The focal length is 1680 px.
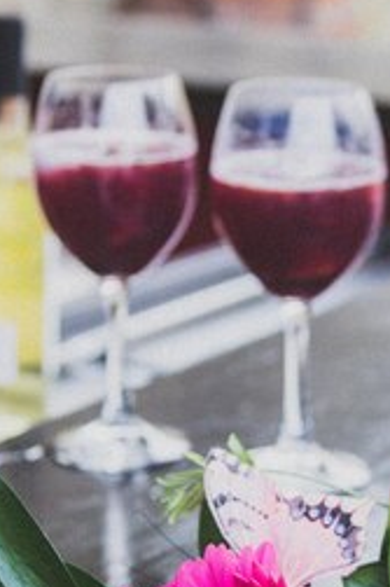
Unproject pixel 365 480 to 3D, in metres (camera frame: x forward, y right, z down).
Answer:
(0.88, 0.09, 0.10)

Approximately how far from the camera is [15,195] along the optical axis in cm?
118

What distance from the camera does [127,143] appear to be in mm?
940

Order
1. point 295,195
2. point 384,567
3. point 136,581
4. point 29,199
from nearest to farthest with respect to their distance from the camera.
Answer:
point 384,567
point 136,581
point 295,195
point 29,199

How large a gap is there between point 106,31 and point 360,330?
6.55 ft

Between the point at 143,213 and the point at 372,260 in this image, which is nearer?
the point at 143,213

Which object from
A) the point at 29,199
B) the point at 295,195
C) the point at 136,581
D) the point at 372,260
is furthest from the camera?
the point at 372,260

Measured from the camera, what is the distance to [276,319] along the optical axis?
4.70ft

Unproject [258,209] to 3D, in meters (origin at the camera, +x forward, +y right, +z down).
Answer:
(0.90, 0.03, -0.04)

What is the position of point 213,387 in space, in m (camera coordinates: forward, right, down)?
(1.08, 0.01, 0.06)

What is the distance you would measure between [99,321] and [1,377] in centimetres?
29

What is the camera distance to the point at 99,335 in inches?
54.6

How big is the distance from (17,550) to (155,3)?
548 centimetres

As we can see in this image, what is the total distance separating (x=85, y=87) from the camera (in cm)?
93

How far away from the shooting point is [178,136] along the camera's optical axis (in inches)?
37.4

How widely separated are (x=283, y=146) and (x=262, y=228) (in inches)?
1.8

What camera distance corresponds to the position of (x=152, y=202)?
3.07 feet

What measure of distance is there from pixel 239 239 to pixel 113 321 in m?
0.09

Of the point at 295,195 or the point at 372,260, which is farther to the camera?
the point at 372,260

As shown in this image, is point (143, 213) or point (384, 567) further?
point (143, 213)

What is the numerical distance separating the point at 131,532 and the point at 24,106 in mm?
425

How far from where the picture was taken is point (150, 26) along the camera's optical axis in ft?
10.8

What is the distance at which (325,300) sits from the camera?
174cm
